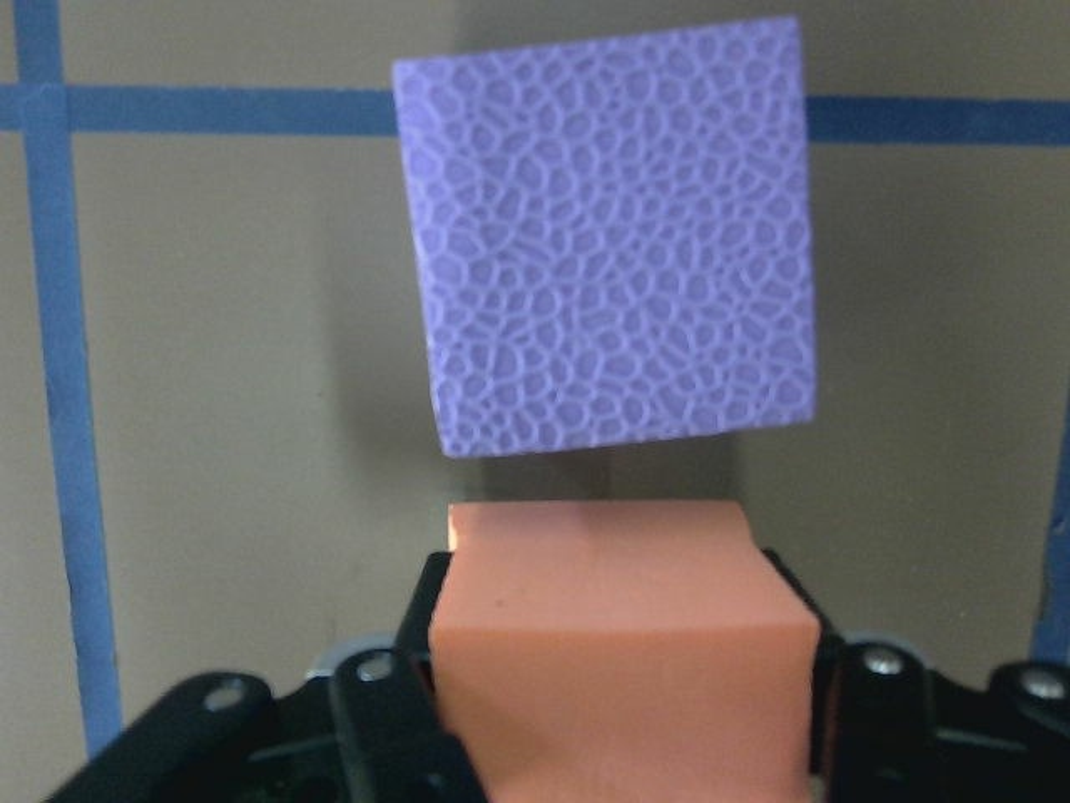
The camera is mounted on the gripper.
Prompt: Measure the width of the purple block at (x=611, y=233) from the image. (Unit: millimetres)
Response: Roughly 58 mm.

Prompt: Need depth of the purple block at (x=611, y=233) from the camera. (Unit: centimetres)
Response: Its depth is about 11.4 cm.

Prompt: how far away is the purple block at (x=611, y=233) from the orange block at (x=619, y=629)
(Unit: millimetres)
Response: Approximately 57 mm.

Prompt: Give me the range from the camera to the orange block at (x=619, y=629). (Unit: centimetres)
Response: It's roughly 11.1 cm from the lens.

